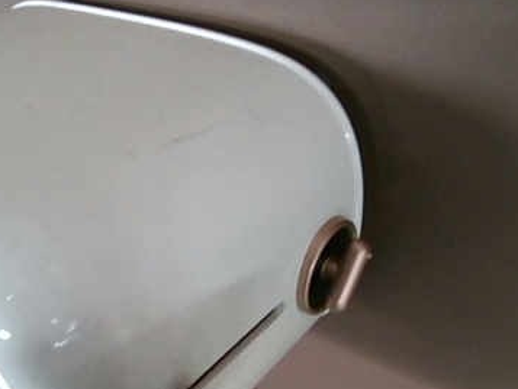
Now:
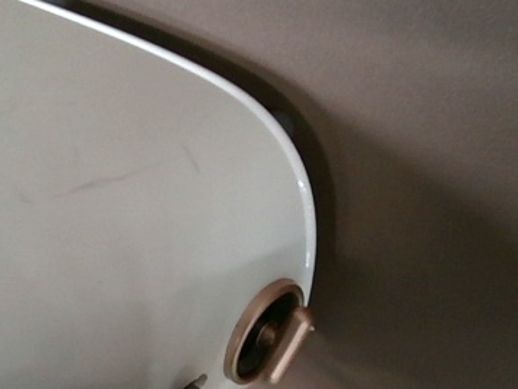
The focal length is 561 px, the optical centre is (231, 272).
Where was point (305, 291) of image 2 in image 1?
[357, 225]
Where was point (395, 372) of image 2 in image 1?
[445, 288]
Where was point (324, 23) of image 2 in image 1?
out of view
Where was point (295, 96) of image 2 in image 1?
[327, 57]
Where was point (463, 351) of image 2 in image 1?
[507, 254]
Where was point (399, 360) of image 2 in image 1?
[448, 276]
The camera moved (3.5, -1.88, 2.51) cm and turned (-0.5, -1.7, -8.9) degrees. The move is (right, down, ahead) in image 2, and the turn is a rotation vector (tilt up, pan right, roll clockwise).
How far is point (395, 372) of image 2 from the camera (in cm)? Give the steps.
Match in image 1: (445, 288)
Lens distortion: small
With the camera's turn undone = (445, 288) rotated by (0.5, 1.7, 8.9) degrees = (459, 318)
Shift in x = 459 - 395 = 64 px
Pixels from centre = 459 - 231 = 228 px
Depth = (focal length · move right - pixels from centre · move ahead) / shift = (561 · 3.5 - 228 · 2.51) / 64 = (1963.5 - 572.28) / 64 = 1391.22 / 64 = 21.7 cm
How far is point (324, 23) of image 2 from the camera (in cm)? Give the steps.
Match in image 1: out of view, so can't triangulate
Depth ≈ 17.4 cm
